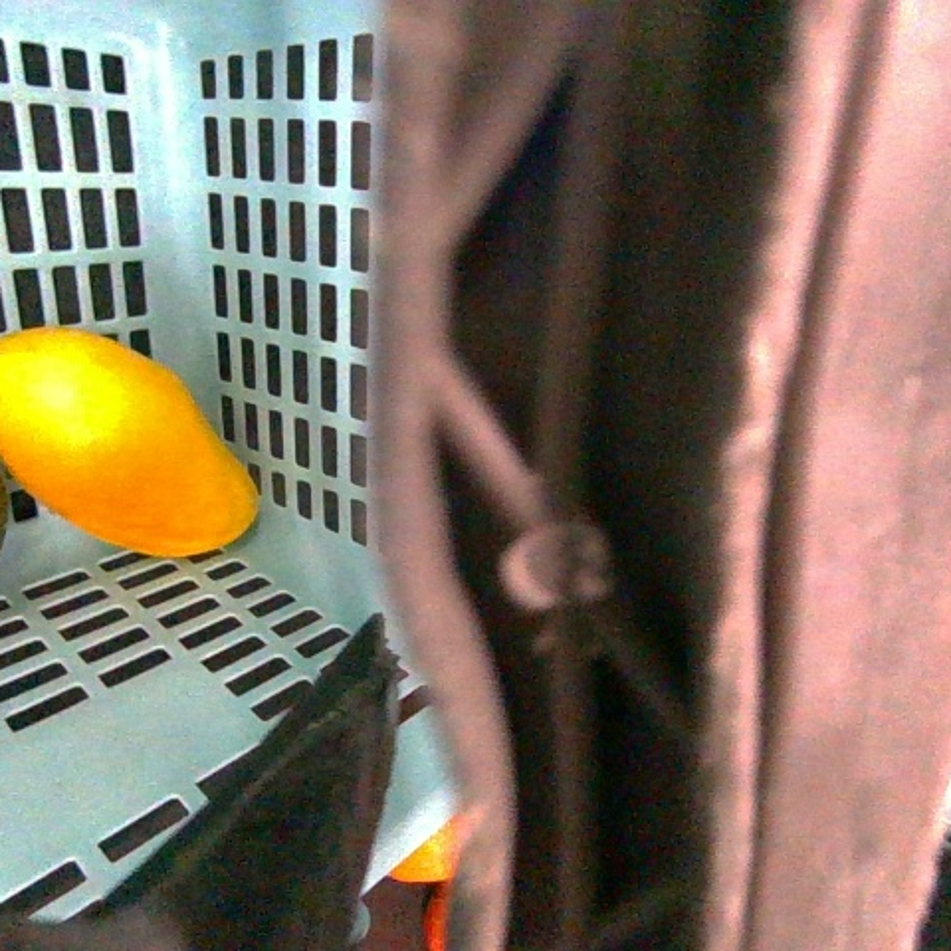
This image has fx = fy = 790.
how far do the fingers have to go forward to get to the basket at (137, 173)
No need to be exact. About 9 in
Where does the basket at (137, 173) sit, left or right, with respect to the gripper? Left
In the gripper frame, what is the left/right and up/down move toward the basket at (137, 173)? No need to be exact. Left 5 in, then up 1 in
